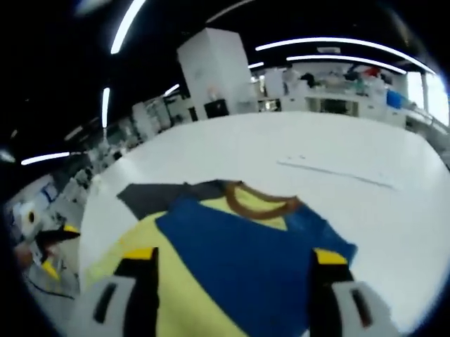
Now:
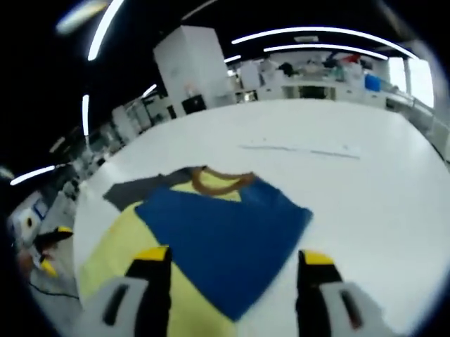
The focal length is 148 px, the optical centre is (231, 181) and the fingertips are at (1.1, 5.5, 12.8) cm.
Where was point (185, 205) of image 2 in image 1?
[217, 225]
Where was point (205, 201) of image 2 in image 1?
[243, 224]
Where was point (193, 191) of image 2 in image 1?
[228, 210]
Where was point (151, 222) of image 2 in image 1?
[175, 239]
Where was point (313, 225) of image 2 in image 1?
[357, 259]
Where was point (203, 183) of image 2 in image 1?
[240, 202]
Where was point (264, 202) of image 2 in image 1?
[310, 233]
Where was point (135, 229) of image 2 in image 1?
[155, 245]
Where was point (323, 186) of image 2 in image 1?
[365, 217]
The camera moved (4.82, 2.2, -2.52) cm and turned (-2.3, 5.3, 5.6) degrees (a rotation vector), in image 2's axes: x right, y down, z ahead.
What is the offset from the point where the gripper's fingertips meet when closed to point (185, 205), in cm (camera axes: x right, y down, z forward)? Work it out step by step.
Match in image 1: (217, 225)
Lens distortion: too large to triangulate
Estimated depth ≈ 24.5 cm
Right of the camera ≈ -8.1 cm
Down from the camera ≈ 4.2 cm
Offset = (right, down, depth) − fingertips = (-8.1, 4.2, 24.5) − (1.1, 5.5, 12.8) = (-9.2, -1.3, 11.7) cm
Would the fingertips close on that exact spot? no
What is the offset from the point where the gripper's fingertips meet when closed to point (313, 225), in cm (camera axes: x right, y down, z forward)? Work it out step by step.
Match in image 1: (357, 259)
Lens distortion: too large to triangulate
Estimated depth ≈ 15.6 cm
Right of the camera ≈ 10.0 cm
Down from the camera ≈ 5.5 cm
Offset = (right, down, depth) − fingertips = (10.0, 5.5, 15.6) − (1.1, 5.5, 12.8) = (8.9, 0.0, 2.8) cm
Would the fingertips close on that exact spot? no
